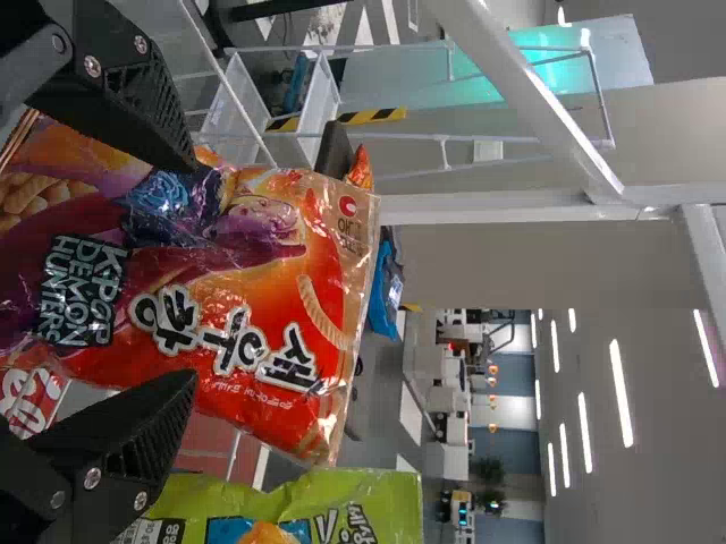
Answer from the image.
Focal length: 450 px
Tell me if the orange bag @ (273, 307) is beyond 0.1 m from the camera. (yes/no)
Yes.
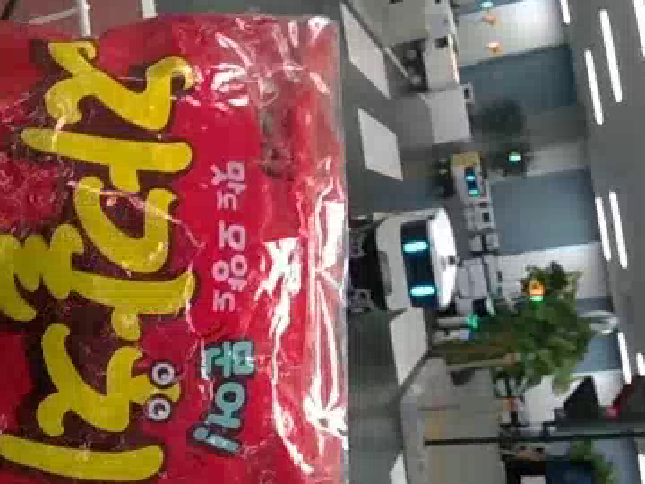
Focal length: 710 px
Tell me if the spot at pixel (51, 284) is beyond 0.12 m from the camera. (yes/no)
Yes.
